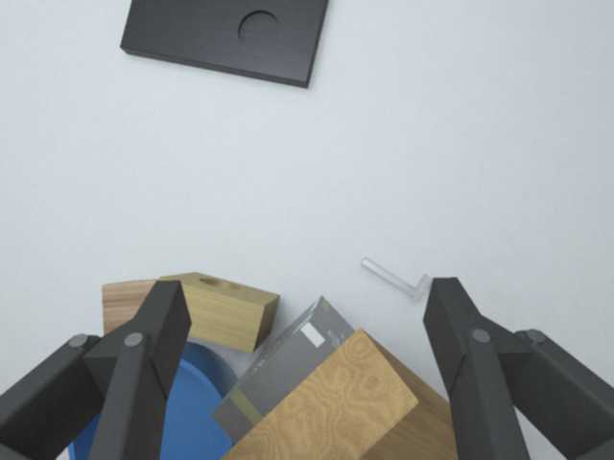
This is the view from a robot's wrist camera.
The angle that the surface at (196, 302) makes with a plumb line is 90 degrees.
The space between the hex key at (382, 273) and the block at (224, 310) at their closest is 5.8 centimetres.
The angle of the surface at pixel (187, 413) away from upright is 90 degrees.
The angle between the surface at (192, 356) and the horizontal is 89 degrees.
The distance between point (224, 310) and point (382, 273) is 10.4 centimetres.
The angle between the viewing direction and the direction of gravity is 6 degrees.
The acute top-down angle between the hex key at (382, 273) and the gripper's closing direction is 33 degrees.
